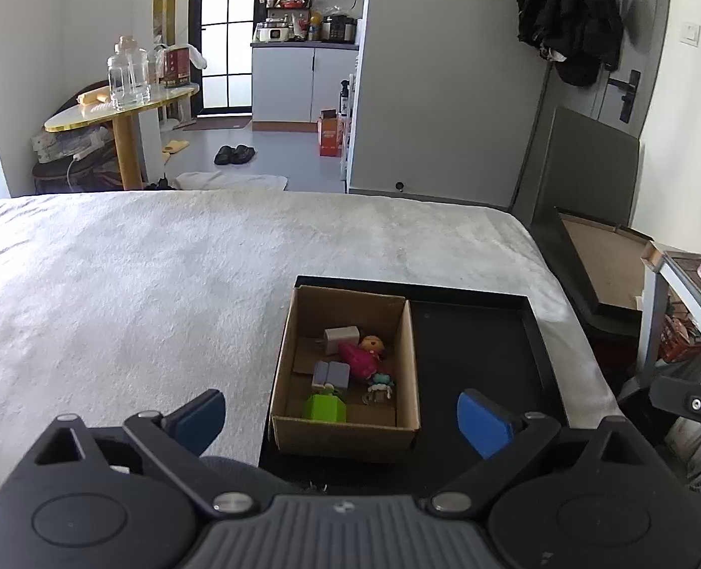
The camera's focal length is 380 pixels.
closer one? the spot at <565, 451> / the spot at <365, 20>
The spot at <565, 451>.

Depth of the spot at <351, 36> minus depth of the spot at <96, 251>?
About 5.7 feet.

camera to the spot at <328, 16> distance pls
About 7.6 feet.

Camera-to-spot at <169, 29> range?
About 7.6 feet.

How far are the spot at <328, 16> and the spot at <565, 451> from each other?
About 10.1 feet.

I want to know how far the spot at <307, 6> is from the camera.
About 7.5 feet.

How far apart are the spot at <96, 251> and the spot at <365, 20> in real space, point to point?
About 4.5 feet.

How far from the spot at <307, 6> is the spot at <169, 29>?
About 3.9 feet.

